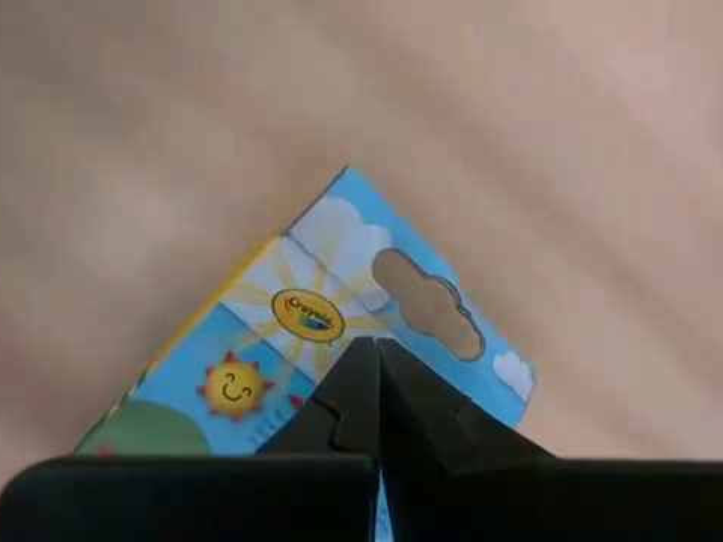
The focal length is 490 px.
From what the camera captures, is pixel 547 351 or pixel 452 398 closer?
pixel 452 398

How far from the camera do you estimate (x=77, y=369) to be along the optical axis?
0.129m

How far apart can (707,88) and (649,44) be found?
2.0 centimetres

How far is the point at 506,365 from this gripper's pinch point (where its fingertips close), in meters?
0.045

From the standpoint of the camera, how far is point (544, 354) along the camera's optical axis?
0.458ft

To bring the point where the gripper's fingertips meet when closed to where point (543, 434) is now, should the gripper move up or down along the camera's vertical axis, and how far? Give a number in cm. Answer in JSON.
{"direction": "down", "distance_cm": 2.8}

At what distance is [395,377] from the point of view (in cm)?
8.4

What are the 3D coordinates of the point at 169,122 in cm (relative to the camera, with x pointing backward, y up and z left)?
(-12.1, 3.8, 4.9)

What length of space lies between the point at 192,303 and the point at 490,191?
85 millimetres

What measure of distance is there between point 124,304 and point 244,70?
0.069m

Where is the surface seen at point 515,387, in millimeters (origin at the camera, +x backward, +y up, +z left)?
(-136, -32, -42)

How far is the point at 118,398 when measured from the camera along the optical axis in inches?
5.16

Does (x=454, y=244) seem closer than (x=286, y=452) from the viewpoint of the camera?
No

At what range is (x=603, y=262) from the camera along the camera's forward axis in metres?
0.137

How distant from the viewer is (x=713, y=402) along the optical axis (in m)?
0.146

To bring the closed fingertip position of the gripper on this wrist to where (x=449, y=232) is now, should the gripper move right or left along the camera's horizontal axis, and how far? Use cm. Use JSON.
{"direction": "right", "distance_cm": 1.9}

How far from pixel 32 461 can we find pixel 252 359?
76 millimetres

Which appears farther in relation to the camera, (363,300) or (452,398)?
(363,300)

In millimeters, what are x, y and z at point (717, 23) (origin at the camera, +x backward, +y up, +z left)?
(-130, 64, -91)

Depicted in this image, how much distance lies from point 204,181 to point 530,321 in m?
0.096

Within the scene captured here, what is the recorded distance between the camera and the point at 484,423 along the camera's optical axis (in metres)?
0.068

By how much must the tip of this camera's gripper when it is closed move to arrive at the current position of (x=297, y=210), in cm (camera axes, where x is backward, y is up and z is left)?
(-1.8, 3.5, 2.1)

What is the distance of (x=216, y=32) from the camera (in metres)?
0.119

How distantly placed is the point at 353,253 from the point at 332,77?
4.5cm

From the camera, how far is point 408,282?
0.130m
